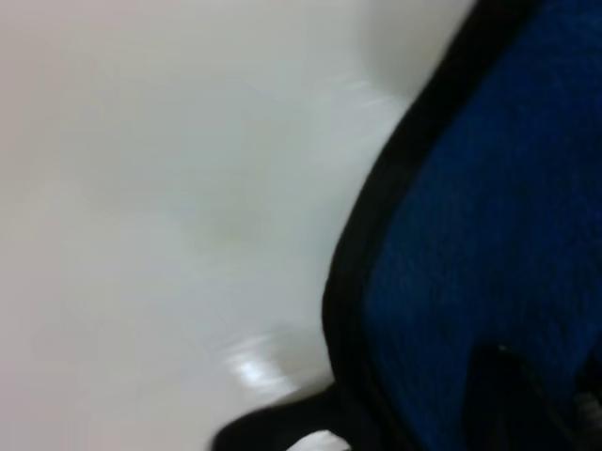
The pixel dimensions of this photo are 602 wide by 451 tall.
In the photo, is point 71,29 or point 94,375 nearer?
point 71,29

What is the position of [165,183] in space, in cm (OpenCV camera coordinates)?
(-3.2, -1.2, 14.1)

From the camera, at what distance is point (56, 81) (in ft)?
0.46

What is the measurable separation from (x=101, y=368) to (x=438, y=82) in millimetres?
115

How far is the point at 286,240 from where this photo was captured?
0.14 m

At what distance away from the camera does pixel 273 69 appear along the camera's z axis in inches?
5.10

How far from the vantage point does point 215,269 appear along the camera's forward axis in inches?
5.69

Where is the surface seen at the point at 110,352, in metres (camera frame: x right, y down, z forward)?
(-0.050, 0.033, 0.157)

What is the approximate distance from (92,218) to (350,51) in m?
0.08

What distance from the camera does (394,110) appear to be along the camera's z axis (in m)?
0.13

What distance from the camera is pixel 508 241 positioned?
0.13 meters

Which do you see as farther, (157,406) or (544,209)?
(157,406)

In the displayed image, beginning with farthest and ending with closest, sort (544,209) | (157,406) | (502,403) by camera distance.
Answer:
(157,406) → (544,209) → (502,403)

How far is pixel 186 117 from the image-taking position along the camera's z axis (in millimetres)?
136

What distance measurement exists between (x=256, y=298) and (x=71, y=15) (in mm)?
81

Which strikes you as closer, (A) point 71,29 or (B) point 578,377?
(B) point 578,377

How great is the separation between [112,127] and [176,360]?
0.06 metres

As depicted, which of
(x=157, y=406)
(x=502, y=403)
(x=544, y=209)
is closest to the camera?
(x=502, y=403)

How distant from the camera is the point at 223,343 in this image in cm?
14.9

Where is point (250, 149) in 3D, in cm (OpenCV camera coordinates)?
(-1.1, -1.9, 13.5)

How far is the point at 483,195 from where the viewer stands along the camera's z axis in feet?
0.44

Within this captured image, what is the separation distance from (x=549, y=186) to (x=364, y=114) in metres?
0.04

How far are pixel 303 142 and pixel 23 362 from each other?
0.336ft
